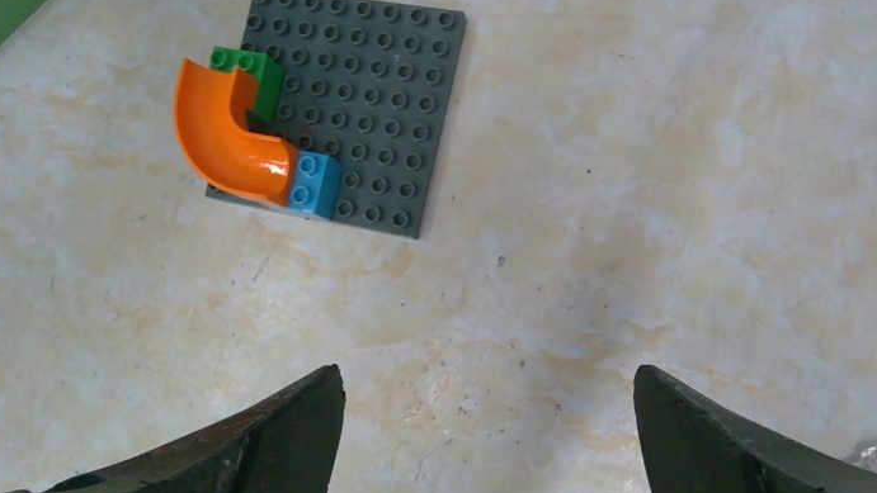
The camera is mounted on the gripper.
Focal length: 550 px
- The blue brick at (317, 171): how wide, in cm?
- Approximately 2 cm.
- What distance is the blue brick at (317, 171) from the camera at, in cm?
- Close to 28 cm.
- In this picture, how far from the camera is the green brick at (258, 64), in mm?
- Approximately 291 mm.
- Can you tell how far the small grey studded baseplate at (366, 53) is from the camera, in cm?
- Maybe 31 cm.
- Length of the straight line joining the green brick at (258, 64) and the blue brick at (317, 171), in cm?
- roughly 7 cm
